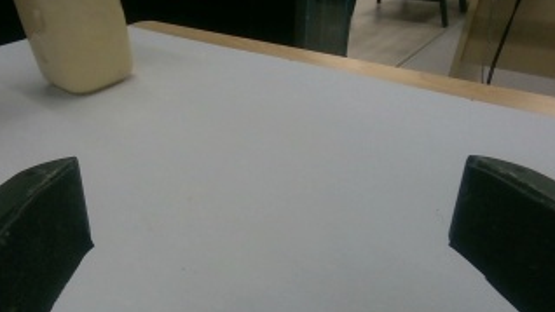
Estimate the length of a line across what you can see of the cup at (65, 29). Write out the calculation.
True span ≈ 9.9 cm
Edge pixels: (27, 38), (123, 16)
Span in the image = sqrt((123 - 27)^2 + (38 - 16)^2) = 98 px
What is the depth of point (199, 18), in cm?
144.1
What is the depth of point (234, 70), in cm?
44.6
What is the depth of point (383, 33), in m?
2.926
